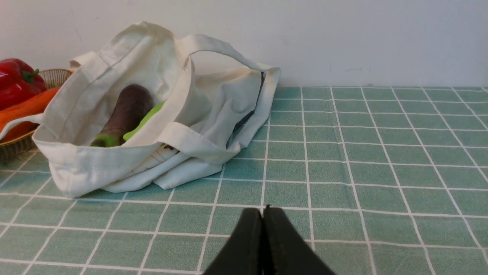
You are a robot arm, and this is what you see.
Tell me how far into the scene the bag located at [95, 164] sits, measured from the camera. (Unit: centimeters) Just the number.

33.8

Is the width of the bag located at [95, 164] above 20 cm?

Yes

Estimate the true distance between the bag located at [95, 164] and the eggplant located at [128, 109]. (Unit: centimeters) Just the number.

10.6

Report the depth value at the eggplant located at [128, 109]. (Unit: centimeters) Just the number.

42.4

